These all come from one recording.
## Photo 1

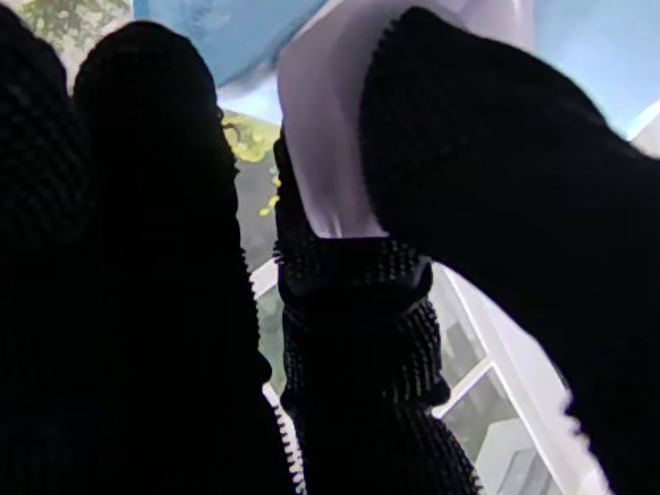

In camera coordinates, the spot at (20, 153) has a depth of 7 cm.
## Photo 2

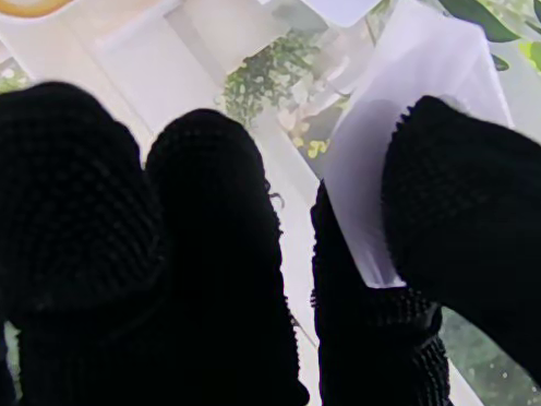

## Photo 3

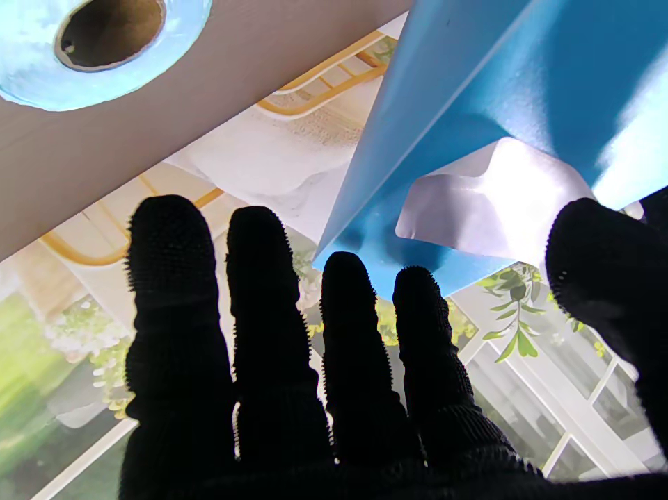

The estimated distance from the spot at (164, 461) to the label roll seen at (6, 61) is 14 cm.
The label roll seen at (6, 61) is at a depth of 13 cm.
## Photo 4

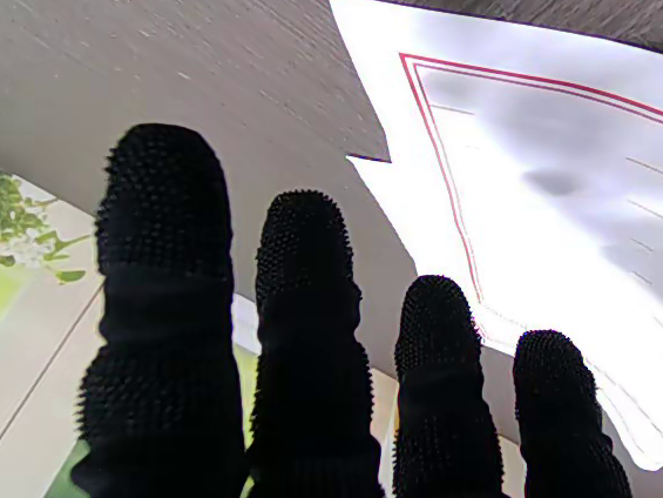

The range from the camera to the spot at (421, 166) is 19 cm.
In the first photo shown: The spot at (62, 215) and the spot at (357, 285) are 6 cm apart.
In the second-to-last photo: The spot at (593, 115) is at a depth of 8 cm.
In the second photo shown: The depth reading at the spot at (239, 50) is 47 cm.
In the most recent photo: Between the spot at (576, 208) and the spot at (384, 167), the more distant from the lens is the spot at (384, 167).
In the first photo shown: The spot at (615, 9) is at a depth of 11 cm.
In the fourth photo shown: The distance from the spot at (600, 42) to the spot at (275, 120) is 12 cm.
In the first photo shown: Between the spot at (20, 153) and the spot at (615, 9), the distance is 8 cm.
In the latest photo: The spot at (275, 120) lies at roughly 21 cm from the camera.
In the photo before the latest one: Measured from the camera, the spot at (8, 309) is 41 cm away.
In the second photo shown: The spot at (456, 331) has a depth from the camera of 52 cm.
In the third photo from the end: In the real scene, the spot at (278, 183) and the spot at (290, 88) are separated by 8 cm, point to point.
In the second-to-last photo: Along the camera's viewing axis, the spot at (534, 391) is 49 cm out.
